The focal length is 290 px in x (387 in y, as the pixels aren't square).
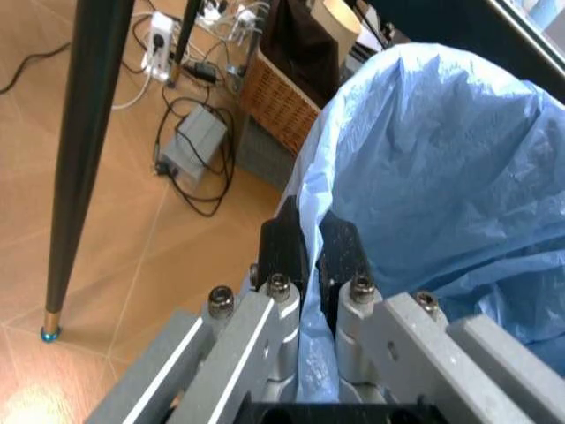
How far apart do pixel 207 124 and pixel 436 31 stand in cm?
97.4

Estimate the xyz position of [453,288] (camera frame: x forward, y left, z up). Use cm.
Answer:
(21.5, -13.0, -4.3)

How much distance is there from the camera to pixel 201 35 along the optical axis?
1.386m

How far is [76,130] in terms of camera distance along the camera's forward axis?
34.7 cm

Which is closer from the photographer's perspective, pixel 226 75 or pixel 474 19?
pixel 474 19

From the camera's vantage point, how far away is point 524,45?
0.663 feet

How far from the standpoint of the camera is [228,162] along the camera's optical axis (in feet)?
3.667

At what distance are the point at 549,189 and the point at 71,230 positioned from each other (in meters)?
0.570

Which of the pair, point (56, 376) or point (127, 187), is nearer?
point (56, 376)

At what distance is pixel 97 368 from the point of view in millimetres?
648

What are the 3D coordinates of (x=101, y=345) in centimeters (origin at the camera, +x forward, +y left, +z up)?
(67.0, 42.5, -23.7)

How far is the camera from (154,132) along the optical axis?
101.2 centimetres

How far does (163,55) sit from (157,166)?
1.205 ft

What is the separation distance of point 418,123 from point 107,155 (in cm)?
96.0

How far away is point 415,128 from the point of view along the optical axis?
16.3cm

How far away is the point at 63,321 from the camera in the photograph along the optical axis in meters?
0.654

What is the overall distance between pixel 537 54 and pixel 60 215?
572 mm

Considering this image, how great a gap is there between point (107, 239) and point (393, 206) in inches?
31.85

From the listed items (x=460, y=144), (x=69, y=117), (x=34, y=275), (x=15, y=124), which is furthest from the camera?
(x=15, y=124)

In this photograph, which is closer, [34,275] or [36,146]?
[34,275]

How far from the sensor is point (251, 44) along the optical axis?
1514 millimetres

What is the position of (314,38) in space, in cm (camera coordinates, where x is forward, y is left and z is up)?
(126.2, -14.9, 57.8)

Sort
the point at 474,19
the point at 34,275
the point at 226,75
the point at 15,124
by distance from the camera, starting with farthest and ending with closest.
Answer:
the point at 226,75 → the point at 15,124 → the point at 34,275 → the point at 474,19
